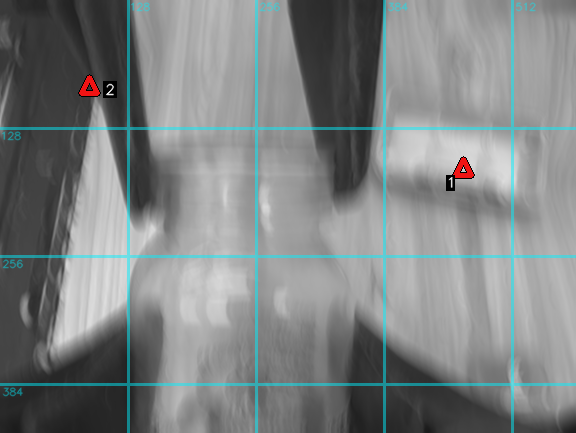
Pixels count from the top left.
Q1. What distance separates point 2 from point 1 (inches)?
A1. 10.8 inches.

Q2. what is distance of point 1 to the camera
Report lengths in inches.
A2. 14.0 inches.

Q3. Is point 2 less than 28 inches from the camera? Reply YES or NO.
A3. YES.

